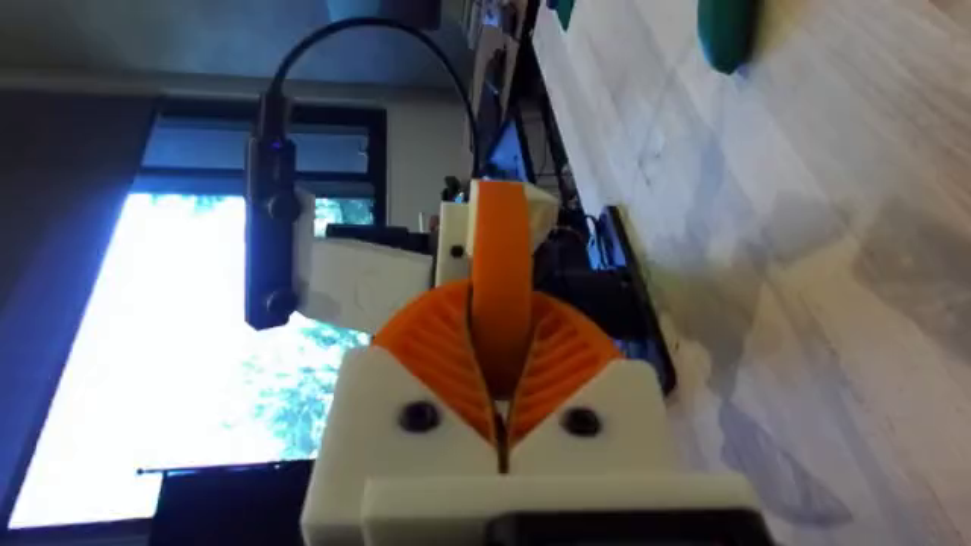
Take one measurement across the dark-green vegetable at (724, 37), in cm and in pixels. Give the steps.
True size ~ 3.3 cm
Endpoints: (698, 37), (754, 37)
Size in the image = 754 - 698 = 56 px
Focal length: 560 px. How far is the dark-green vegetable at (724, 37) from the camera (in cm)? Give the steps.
Distance from the camera = focal length * true size / size in the image = 560 * 3.3 / 56 = 33.0 cm
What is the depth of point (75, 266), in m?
2.533
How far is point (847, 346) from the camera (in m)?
0.274
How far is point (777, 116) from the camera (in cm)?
32.4
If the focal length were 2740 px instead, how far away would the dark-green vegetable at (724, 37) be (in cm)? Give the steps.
Distance from the camera = focal length * true size / size in the image = 2740 * 3.3 / 56 = 161.5 cm
